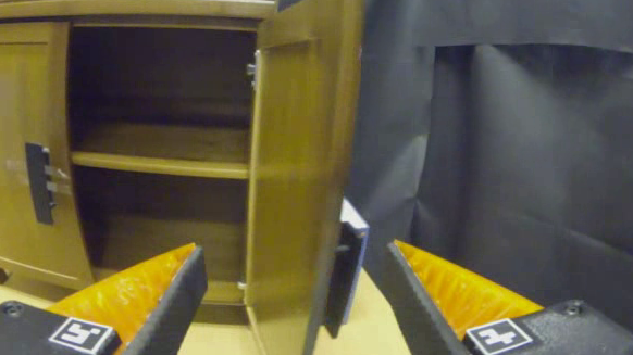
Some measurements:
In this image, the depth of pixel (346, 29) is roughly 176 millimetres.
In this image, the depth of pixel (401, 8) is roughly 1054 millimetres.
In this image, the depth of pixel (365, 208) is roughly 1193 millimetres.
